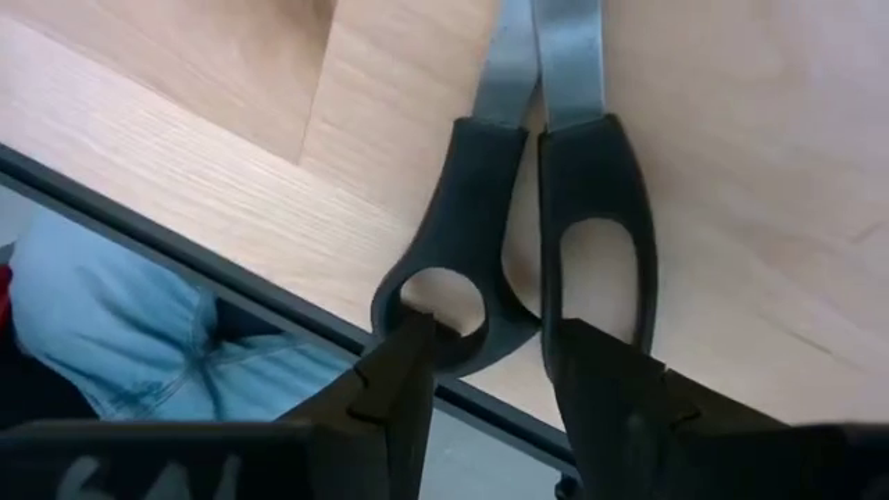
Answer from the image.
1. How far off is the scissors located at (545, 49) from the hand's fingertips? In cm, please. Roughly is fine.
About 6 cm
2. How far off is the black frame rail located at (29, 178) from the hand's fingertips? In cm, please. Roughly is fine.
About 17 cm
